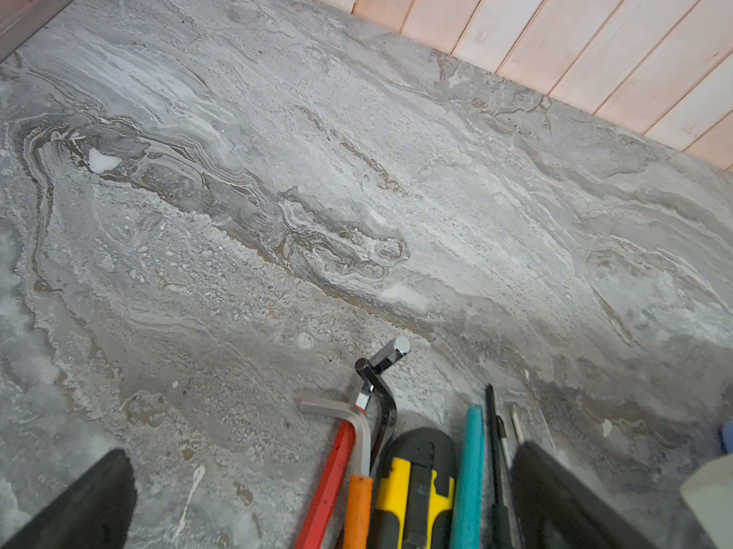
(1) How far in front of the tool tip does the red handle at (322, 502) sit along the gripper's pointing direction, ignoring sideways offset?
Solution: Approximately 5.9 cm.
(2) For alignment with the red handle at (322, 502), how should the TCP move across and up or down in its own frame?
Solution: Right: 0.2 cm and down: 10.8 cm.
